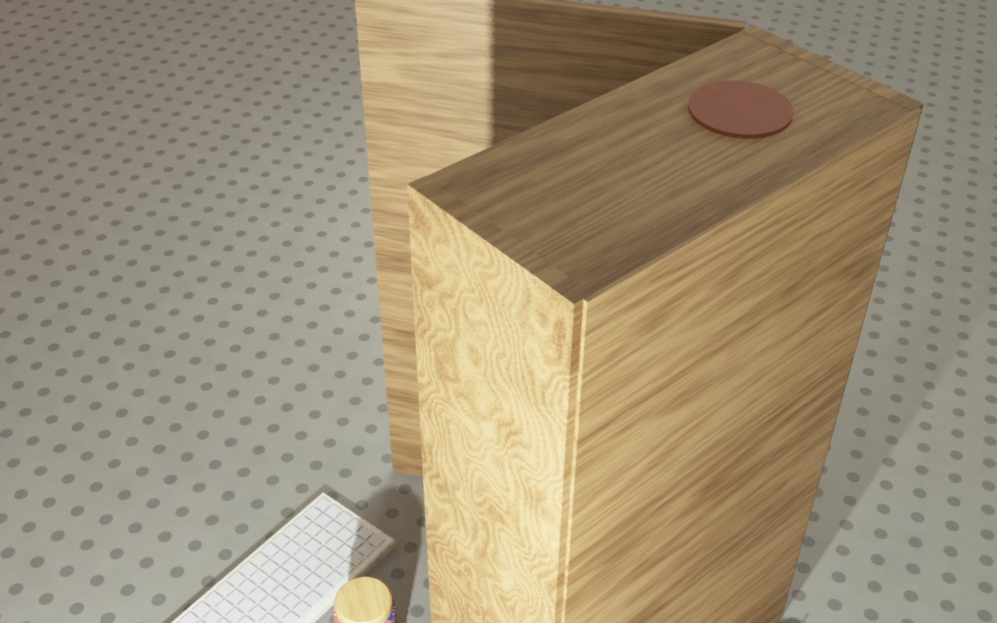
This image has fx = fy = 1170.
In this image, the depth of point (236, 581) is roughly 145 centimetres.
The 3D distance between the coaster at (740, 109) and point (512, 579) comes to 45 centimetres.
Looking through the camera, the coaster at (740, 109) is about 96 centimetres away.
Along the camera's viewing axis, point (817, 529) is 154 centimetres out.
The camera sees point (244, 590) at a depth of 144 centimetres.
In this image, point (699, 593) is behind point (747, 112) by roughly 25 centimetres.
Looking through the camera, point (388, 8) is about 115 centimetres away.
